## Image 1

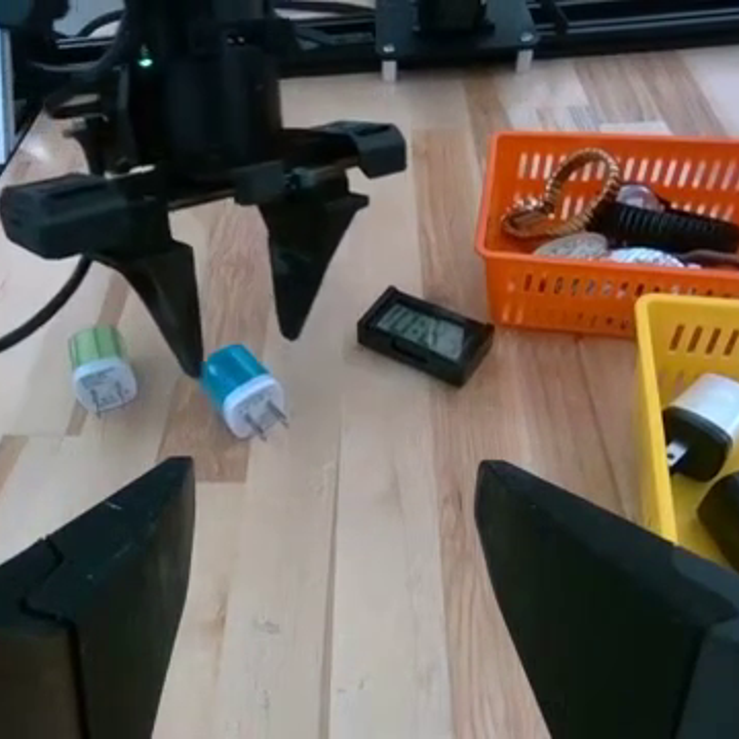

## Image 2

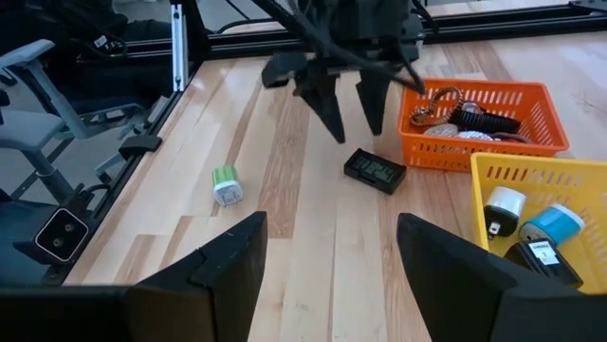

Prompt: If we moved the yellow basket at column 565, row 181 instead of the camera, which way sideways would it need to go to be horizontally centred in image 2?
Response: left

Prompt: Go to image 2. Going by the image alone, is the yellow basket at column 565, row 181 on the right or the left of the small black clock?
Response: right

